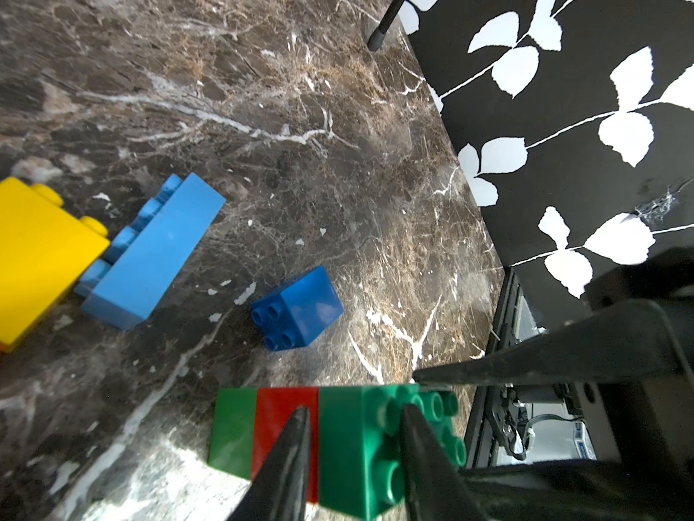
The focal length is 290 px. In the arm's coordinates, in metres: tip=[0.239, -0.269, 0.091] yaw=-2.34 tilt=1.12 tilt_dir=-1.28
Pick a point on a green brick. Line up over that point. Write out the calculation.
Green brick: pixel (233, 433)
Spot straight below the gripper: (349, 418)
Error right in the image ≈ -0.006 m
Error up in the image ≈ -0.008 m
Image right, in the arm's axes = (cos(yaw), sin(yaw)) = (cos(-2.34), sin(-2.34)) = (-0.696, -0.718)
Image up, in the arm's axes = (-sin(yaw), cos(yaw)) = (0.718, -0.696)
Move = error right × image right + error up × image up = -0.006 × (-0.696, -0.718) + (-0.008) × (0.718, -0.696) = (-0.002, 0.010) m
Goal = tip + move = (0.239, -0.269) + (-0.002, 0.010) = (0.237, -0.259) m
Length of the move = √((-0.002)² + 0.010²) = 0.010 m
Lined up before moving (within 0.02 m)? 0.010 < 0.02, so yes
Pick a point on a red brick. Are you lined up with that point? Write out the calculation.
Red brick: pixel (283, 401)
Spot straight below the gripper: (349, 418)
Error right in the image ≈ -0.006 m
Error up in the image ≈ 0.004 m
Image right, in the arm's axes = (cos(yaw), sin(yaw)) = (cos(-2.34), sin(-2.34)) = (-0.696, -0.718)
Image up, in the arm's axes = (-sin(yaw), cos(yaw)) = (0.718, -0.696)
Move = error right × image right + error up × image up = -0.006 × (-0.696, -0.718) + 0.004 × (0.718, -0.696) = (0.007, 0.002) m
Goal = tip + move = (0.239, -0.269) + (0.007, 0.002) = (0.246, -0.267) m
Length of the move = √(0.007² + 0.002²) = 0.007 m
Lined up (within 0.02 m)? 0.007 < 0.02, so yes
